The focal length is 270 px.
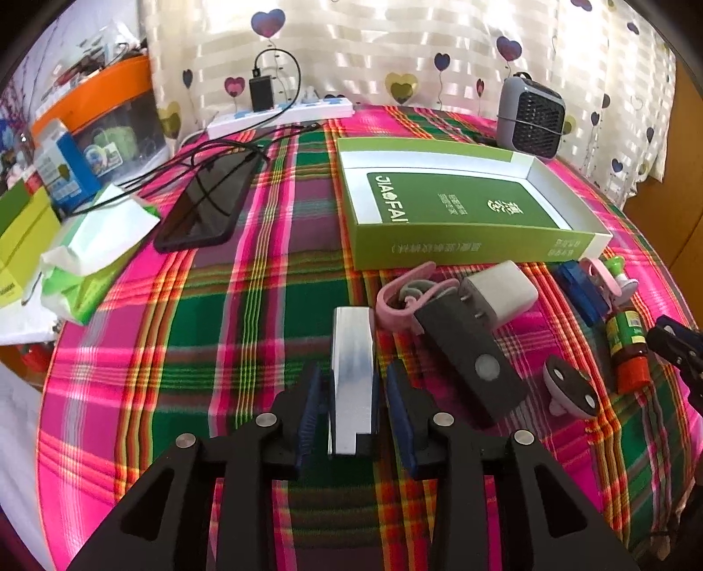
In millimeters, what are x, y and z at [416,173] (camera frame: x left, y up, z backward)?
(-65, 124, -244)

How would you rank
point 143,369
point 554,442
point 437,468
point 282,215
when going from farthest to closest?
point 282,215
point 143,369
point 554,442
point 437,468

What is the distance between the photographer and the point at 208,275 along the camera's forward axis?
0.17m

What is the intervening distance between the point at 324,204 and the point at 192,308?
0.13 m

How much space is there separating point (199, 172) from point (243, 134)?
17.0cm

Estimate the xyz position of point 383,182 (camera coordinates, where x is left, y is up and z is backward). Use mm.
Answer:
(-30, 107, -231)

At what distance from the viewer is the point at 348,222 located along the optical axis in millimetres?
173

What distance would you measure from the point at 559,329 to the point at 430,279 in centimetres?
9.7

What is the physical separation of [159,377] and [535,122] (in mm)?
495

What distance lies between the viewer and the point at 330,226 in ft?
0.64

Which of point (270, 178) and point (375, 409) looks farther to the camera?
point (270, 178)

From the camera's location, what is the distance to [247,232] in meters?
0.19

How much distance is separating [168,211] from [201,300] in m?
0.14

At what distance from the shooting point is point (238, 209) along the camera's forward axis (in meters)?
0.21

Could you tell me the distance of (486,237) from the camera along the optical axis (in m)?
0.15

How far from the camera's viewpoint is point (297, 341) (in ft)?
0.45

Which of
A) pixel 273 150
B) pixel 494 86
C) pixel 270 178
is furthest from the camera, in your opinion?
pixel 494 86

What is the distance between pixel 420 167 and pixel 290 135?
19.9cm

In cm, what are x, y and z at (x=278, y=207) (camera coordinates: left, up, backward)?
(6.0, 7.6, -21.1)

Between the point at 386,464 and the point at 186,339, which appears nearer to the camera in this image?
the point at 386,464

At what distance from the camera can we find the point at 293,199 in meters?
0.22

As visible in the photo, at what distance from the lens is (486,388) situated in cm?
9.9
